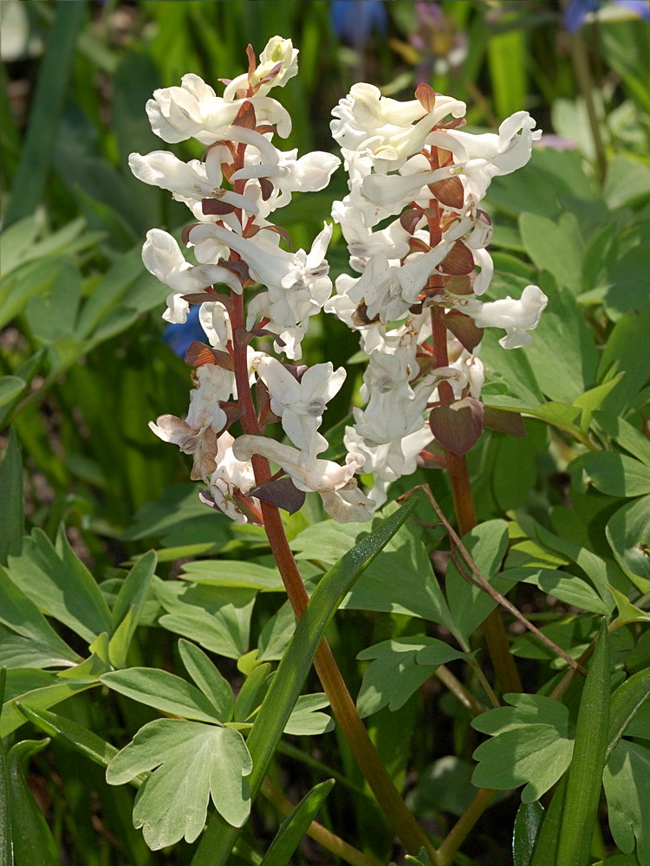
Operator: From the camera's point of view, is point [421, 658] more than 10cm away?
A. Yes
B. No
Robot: A
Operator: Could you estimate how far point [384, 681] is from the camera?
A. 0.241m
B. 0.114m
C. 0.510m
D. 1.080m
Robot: A
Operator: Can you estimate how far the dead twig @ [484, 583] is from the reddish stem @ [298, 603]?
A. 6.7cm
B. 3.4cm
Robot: B
